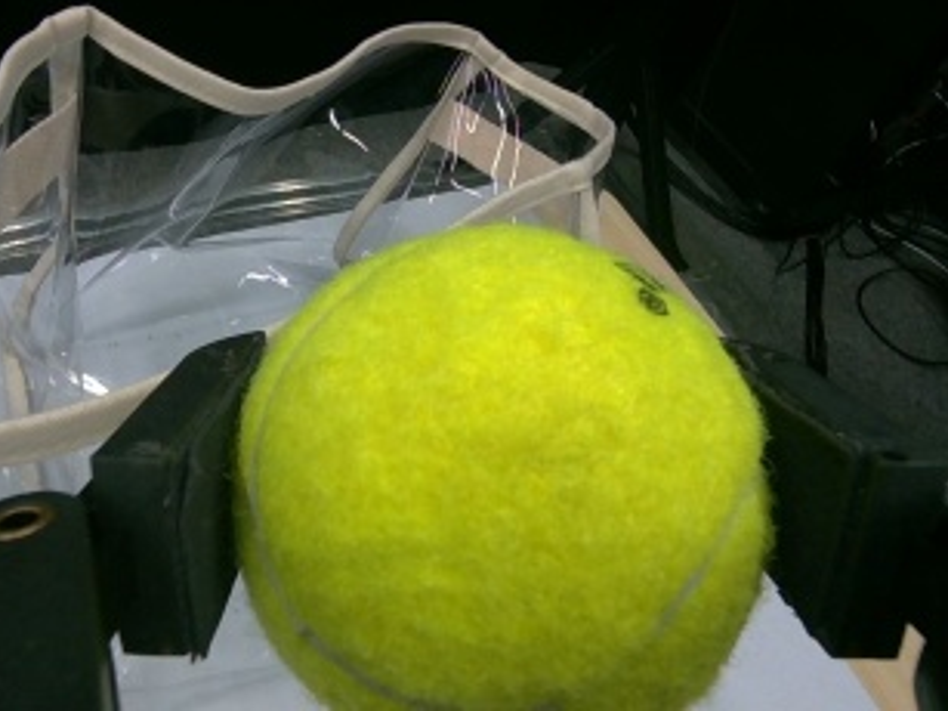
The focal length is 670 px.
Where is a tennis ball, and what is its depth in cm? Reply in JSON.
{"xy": [504, 496], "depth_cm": 6.5}
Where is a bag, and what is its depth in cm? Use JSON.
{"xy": [32, 295], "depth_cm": 33.8}
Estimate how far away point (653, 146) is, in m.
1.43
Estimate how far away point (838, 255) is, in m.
1.53
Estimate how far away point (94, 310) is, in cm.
38.9
